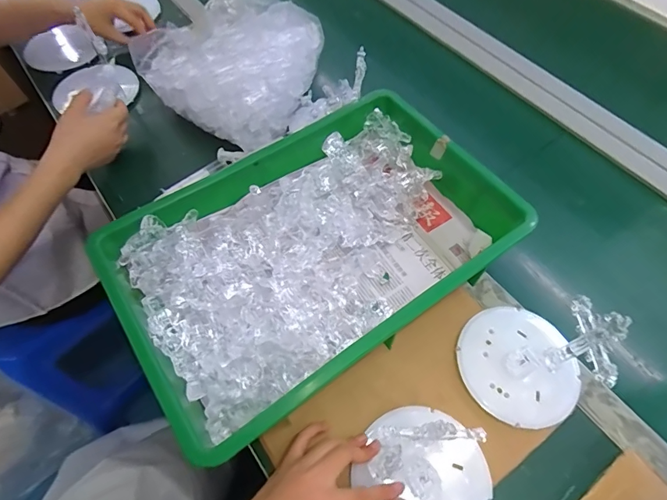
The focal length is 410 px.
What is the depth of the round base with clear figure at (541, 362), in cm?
41.2
